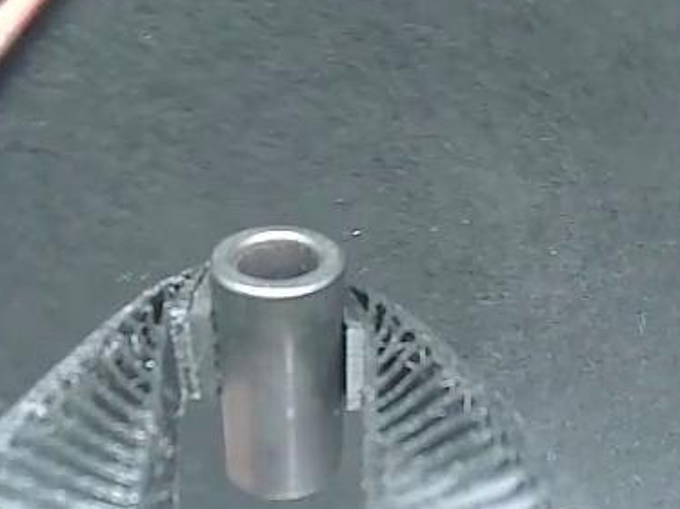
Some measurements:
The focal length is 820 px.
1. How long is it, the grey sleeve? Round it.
2 inches
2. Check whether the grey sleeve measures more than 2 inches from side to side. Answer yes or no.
No
